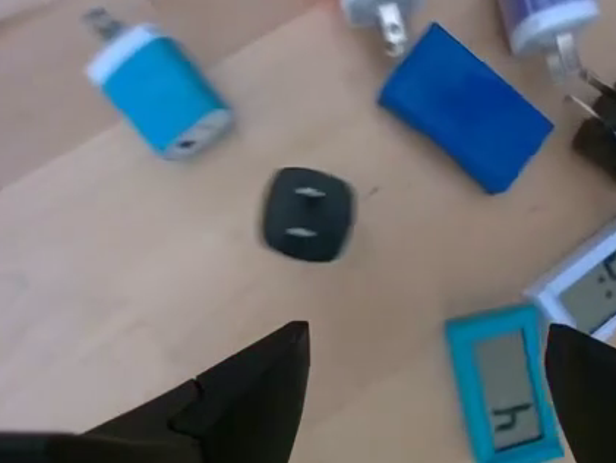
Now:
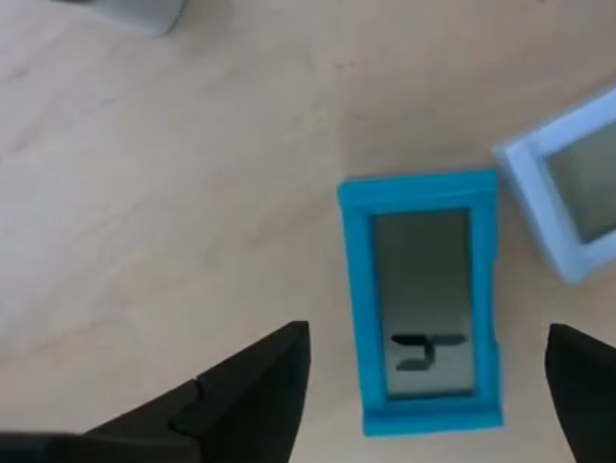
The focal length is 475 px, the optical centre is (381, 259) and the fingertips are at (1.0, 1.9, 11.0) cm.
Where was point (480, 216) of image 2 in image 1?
[529, 330]
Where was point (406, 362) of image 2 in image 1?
[500, 426]
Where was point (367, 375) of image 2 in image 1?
[481, 439]
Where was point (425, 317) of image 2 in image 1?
[507, 396]
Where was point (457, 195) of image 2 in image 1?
[516, 322]
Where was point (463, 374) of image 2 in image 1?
[533, 427]
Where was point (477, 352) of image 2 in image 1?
[540, 411]
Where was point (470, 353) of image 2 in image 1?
[536, 413]
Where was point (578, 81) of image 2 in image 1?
[560, 248]
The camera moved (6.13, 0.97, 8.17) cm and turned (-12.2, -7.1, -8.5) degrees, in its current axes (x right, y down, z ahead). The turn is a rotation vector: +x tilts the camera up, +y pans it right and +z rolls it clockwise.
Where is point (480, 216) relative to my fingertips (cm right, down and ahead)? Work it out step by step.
Match in image 1: (529, 330)
Lens distortion: small
Corrected for the turn = (529, 330) rotated by (12.2, 7.1, 8.5) degrees = (589, 256)
Shift in x = 589 - 480 = 109 px
Pixels from centre = 589 - 381 = 208 px
Depth = (focal length × move right - pixels from centre × move ahead) / shift = (475 × 6.13 - 208 × 8.17) / 109 = (2911.75 - 1699.36) / 109 = 1212.39 / 109 = 11.1 cm
Right of the camera = (x - centre x) × depth / focal length = (480 - 381) × 11.1 / 475 = 2.3 cm
Down from the camera = (y - centre y) × depth / focal length = (216 - 259) × 11.1 / 475 = -1.0 cm
Offset = (right, down, depth) - fingertips = (2.3, -1.0, 11.1) - (1.0, 1.9, 11.0) = (1.3, -2.9, 0.1) cm
Would the fingertips close on that exact spot? no
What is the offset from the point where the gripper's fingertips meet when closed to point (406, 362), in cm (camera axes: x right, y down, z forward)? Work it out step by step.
Match in image 1: (500, 426)
Lens distortion: small
Corrected for the turn = (500, 426) rotated by (12.2, 7.1, 8.5) degrees = (538, 342)
Shift in x = 538 - 406 = 132 px
Pixels from centre = 538 - 381 = 157 px
Depth = (focal length × move right - pixels from centre × move ahead) / shift = (475 × 6.13 - 157 × 8.17) / 132 = (2911.75 - 1282.69) / 132 = 1629.06 / 132 = 12.3 cm
Right of the camera = (x - centre x) × depth / focal length = (406 - 381) × 12.3 / 475 = 0.6 cm
Down from the camera = (y - centre y) × depth / focal length = (362 - 259) × 12.3 / 475 = 2.7 cm
Offset = (right, down, depth) - fingertips = (0.6, 2.7, 12.3) - (1.0, 1.9, 11.0) = (-0.4, 0.8, 1.3) cm
Would the fingertips close on that exact spot? maybe
